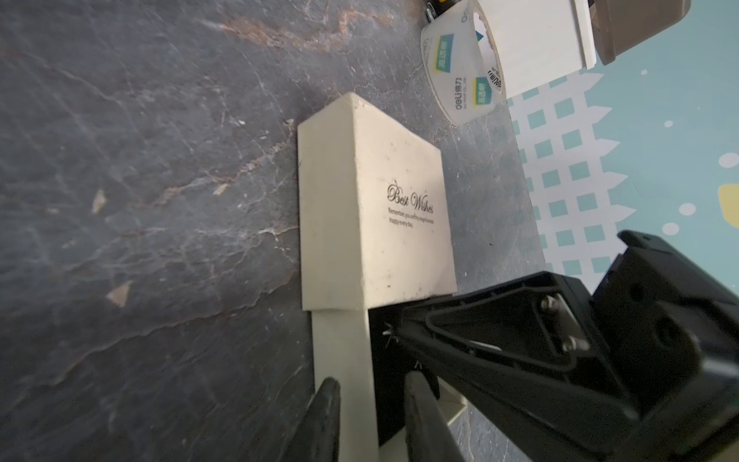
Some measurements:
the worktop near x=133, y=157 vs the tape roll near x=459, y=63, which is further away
tape roll
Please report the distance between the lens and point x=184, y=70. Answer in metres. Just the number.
0.102
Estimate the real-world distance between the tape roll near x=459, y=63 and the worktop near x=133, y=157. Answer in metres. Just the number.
0.265
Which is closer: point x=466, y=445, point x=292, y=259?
point x=292, y=259
